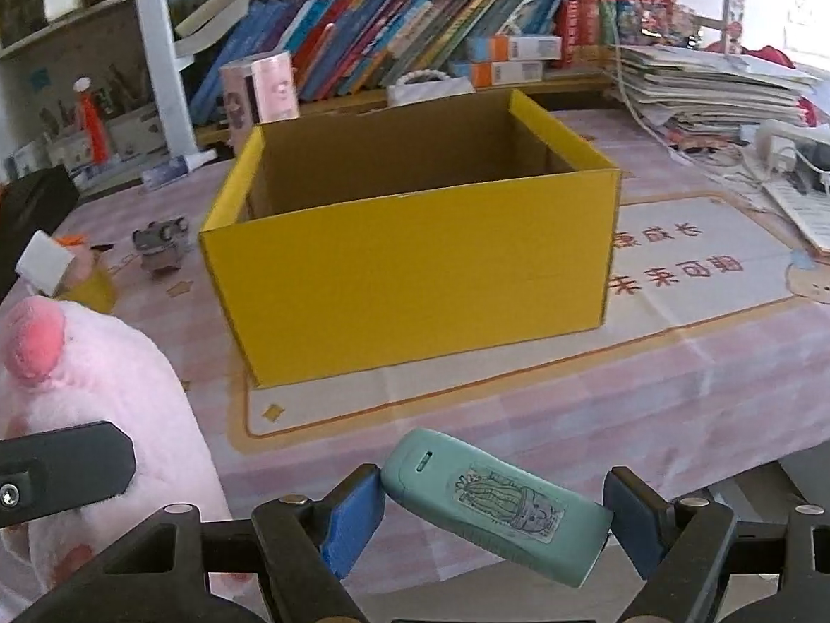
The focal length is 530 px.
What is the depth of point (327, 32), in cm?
68.0
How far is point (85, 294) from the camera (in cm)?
37.1
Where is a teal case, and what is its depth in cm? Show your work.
Location: (495, 508)
Edge pixels: (475, 544), (511, 465)
Apparent size = sqrt((511 - 475)^2 + (544 - 465)^2) = 87 px
Physical size: about 2.1 cm
Distance from the camera = focal length * physical size / apparent size = 530 * 2.1 / 87 = 12.8 cm
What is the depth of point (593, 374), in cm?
33.1
